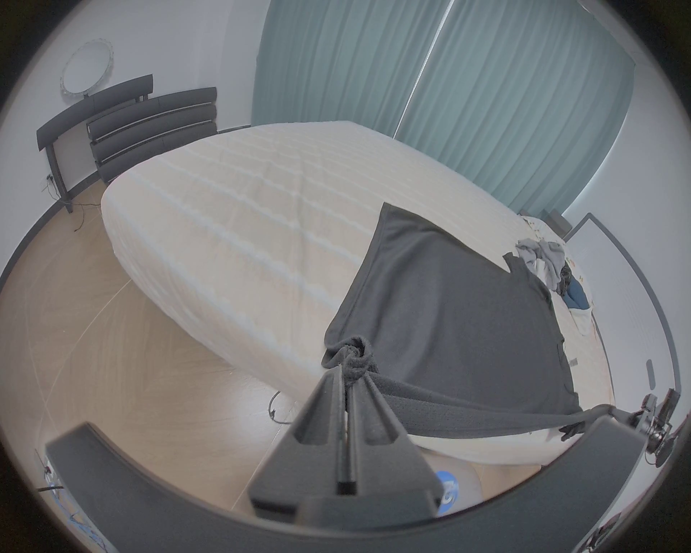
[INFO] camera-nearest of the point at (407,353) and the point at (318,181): The point at (407,353)
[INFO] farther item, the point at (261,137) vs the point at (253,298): The point at (261,137)
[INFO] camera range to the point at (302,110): 1.440 m
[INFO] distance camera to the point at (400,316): 0.224 m
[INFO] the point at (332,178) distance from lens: 0.407 m
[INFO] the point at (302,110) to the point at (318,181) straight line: 1.806 m
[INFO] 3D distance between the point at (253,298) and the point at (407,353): 0.184 m
